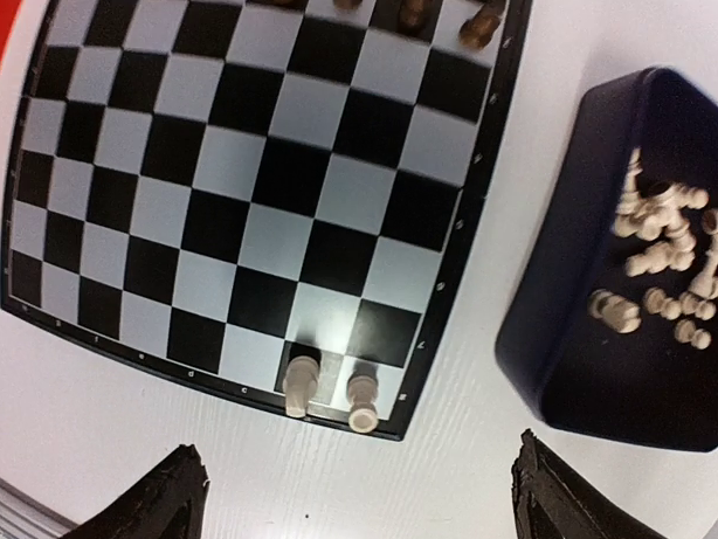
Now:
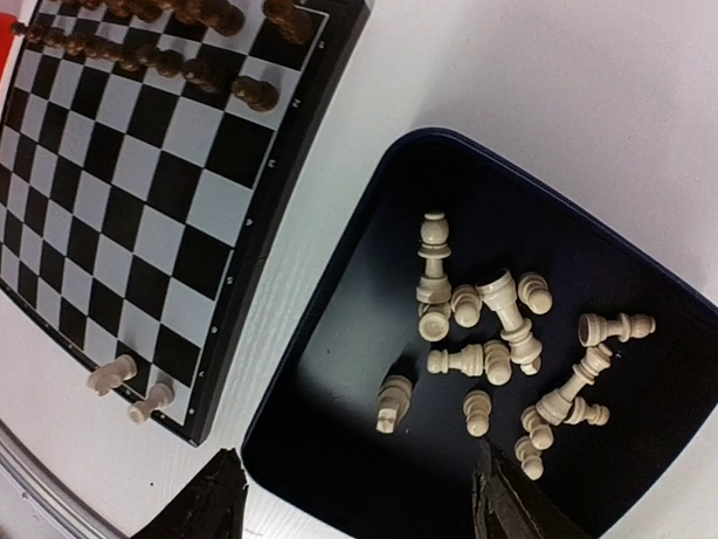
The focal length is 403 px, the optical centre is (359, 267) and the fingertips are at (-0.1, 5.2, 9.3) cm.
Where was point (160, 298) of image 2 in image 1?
[362, 267]
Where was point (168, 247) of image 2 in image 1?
[373, 201]
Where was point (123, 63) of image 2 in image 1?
out of view
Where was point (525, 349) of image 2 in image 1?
[685, 242]
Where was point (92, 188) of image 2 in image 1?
[230, 147]
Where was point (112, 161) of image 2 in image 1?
[266, 108]
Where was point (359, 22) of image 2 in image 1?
out of view
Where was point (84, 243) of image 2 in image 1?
[218, 223]
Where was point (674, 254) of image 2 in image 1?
out of view
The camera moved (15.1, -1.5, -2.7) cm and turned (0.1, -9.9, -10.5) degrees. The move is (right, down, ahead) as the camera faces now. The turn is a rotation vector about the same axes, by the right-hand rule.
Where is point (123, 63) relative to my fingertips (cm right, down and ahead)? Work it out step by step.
Match in image 1: out of view, so can't triangulate
Depth by eye ≈ 18.4 cm
Right of the camera ≈ -13.6 cm
Down from the camera ≈ -11.7 cm
From the fingertips = (right, down, depth) − fingertips = (-13.6, -11.7, 18.4) − (-0.1, 5.2, 9.3) = (-13.5, -16.9, 9.1) cm
Would the fingertips close on that exact spot? no
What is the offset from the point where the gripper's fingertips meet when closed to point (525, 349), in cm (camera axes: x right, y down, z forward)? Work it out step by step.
Match in image 1: (685, 242)
Lens distortion: too large to triangulate
Depth by eye ≈ 18.0 cm
Right of the camera ≈ 8.0 cm
Down from the camera ≈ 3.9 cm
From the fingertips = (right, down, depth) − fingertips = (8.0, 3.9, 18.0) − (-0.1, 5.2, 9.3) = (8.1, -1.3, 8.7) cm
Would the fingertips close on that exact spot? no
